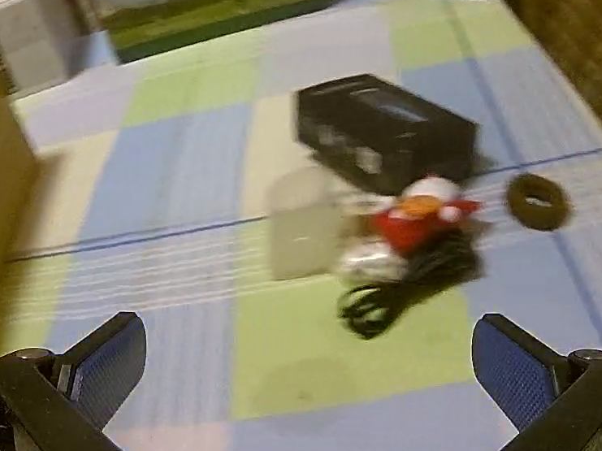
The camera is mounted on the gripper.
### If I flick the red-white toy sideways toward whichever left-or-right border of the image is closest, does it go right or left?
Right

### Would the black box @ column 372, row 130 fit inside a box that only just holds the red-white toy?
No

### At the same range, which of the black box @ column 372, row 130 or the red-white toy would return fewer points to a depth camera?
The red-white toy

### After turning this image 90 degrees to the right, is the red-white toy in the bottom or top half?
Bottom

